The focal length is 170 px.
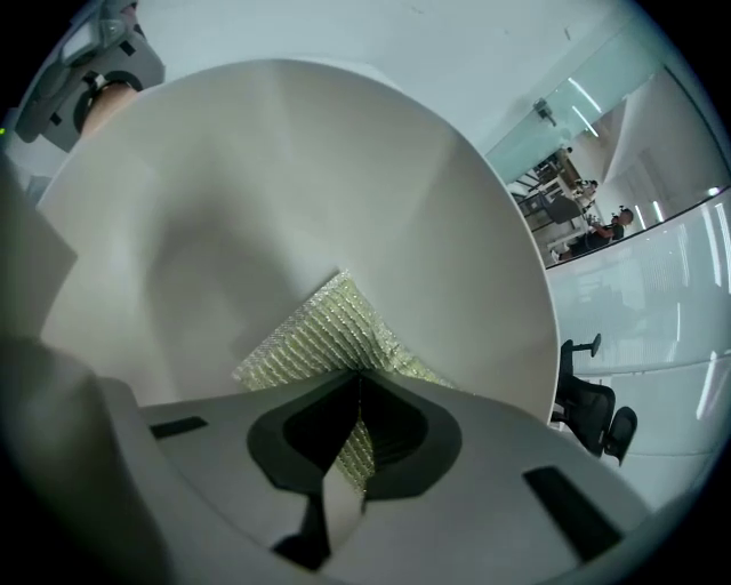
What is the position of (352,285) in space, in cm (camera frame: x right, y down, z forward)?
(-0.8, -0.1, 11.8)

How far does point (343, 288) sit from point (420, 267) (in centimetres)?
5.3

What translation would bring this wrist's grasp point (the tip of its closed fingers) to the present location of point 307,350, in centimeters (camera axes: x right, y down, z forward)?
(-3.3, -0.8, 0.8)

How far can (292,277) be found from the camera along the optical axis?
3.92 inches

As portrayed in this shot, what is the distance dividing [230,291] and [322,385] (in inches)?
3.18

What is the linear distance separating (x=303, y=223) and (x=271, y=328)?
0.07 meters

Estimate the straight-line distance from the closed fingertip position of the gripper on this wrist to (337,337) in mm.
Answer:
23

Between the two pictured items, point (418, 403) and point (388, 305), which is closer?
point (418, 403)

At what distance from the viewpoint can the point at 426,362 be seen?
0.12 m

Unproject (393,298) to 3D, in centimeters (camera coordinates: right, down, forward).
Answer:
(1.8, 0.8, 10.4)

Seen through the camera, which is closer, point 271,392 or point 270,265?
point 271,392

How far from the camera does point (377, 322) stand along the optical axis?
118 mm

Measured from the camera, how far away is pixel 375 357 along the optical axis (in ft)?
0.38

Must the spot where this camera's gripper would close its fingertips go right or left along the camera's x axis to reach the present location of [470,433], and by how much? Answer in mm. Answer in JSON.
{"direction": "right", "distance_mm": 41}

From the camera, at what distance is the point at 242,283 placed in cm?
9.5

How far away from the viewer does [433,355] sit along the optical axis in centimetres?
10.7

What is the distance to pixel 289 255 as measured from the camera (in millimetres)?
100

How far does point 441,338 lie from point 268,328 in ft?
0.38

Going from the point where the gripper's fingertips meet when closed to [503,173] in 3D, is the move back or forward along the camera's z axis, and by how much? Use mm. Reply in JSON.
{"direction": "forward", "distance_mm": 857}

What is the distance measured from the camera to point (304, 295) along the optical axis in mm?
115

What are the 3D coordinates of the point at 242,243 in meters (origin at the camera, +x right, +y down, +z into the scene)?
(-0.078, -0.027, 0.096)

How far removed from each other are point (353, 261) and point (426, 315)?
0.06 m

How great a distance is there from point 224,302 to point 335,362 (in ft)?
0.28

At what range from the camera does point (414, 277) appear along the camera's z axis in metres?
0.10

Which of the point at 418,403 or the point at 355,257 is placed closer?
the point at 418,403
